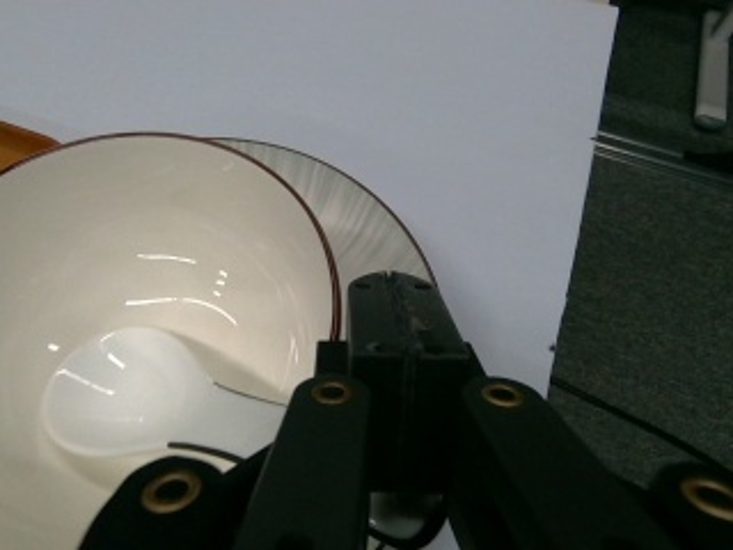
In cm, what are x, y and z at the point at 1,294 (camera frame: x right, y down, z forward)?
(-10.7, 0.6, 14.0)

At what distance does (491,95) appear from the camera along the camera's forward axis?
10.94 inches

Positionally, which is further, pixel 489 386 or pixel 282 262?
pixel 282 262

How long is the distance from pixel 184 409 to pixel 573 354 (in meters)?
0.948

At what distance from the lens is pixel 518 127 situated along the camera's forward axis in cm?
26.6

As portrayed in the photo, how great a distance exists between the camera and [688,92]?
1.406m

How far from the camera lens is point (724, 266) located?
3.629 ft

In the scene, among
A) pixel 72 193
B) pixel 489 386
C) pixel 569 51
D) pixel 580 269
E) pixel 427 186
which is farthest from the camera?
pixel 580 269

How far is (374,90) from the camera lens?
0.274m

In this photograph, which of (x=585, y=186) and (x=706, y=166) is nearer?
(x=585, y=186)

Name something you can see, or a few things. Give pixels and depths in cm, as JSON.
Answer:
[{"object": "bowl", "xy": [3, 344], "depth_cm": 14.1}, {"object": "white spoon", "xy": [140, 404], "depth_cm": 16.0}]

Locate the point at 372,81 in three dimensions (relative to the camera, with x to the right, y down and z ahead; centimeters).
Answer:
(0.3, -10.8, 27.8)

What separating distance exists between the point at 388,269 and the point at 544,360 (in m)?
0.072

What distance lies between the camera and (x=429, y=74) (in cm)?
28.4

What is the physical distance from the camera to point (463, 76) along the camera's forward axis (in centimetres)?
28.4

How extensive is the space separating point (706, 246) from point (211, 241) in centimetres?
125.9

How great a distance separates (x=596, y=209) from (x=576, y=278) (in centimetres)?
20.7

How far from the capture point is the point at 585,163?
25.6 centimetres
